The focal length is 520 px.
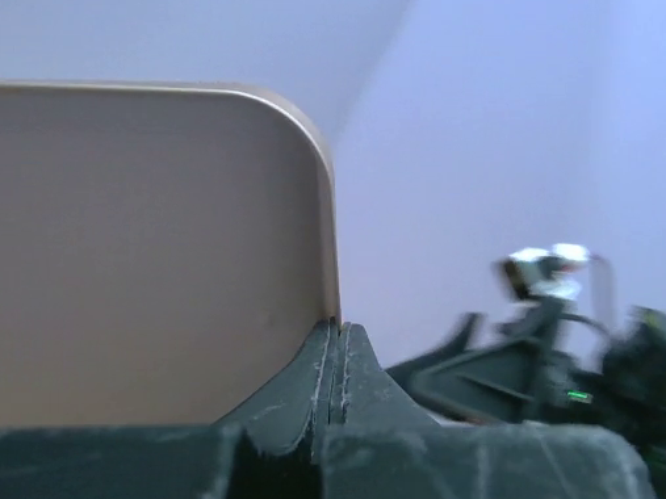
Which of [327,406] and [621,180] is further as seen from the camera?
[621,180]

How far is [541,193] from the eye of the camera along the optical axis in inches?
31.00

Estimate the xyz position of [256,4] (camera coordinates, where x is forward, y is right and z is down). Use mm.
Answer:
(736, -105, -341)

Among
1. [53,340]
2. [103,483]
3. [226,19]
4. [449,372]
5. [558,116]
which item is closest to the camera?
[103,483]

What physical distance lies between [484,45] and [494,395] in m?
0.647

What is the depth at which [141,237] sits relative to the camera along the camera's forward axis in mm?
143

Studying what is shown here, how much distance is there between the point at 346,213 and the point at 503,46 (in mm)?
389

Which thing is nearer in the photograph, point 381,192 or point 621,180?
point 621,180

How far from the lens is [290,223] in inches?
5.46

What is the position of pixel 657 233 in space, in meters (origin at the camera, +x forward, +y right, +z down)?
(0.793, 0.520, -0.027)

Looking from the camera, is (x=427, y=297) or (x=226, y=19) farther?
(x=427, y=297)

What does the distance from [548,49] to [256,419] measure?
853mm

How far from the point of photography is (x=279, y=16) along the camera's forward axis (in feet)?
2.492

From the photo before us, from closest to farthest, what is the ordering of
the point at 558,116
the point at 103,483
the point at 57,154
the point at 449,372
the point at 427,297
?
the point at 103,483, the point at 57,154, the point at 449,372, the point at 558,116, the point at 427,297

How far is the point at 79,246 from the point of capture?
0.476 ft

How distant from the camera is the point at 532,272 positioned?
0.413 metres

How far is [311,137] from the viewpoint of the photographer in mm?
129

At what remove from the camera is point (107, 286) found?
0.489 feet

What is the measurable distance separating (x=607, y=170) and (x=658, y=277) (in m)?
0.196

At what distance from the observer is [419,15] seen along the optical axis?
0.847m

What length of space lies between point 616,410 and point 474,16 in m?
0.658

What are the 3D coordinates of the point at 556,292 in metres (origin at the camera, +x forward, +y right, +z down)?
(0.392, 0.175, 0.033)

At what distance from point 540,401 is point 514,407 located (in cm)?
2.1
